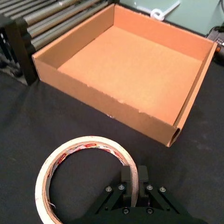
### distance from the brown box at column 189, row 95 to the white tape at column 85, row 175 (cm)?
Roughly 15.7cm.

### Estimate depth: the white tape at column 85, row 175. (Unit: cm)
Roughly 18.7cm.

### I'm checking: the brown box at column 189, row 95 further than 35cm from the camera?
No.

### Which is nearer to the camera, would you say: the spot at pixel column 149, row 94 or the spot at pixel column 151, row 37?
The spot at pixel column 149, row 94.

### At what distance from the camera does the spot at pixel column 196, row 205 appear (cm)?
Roughly 17.1cm.

### Could you estimate how far the spot at pixel column 90, row 21 is from the camera (cm)?
Roughly 30.2cm.

### Determine the distance from the spot at pixel column 202, row 12 to the spot at pixel column 90, row 21. (Unit: cm)
Roughly 22.6cm.

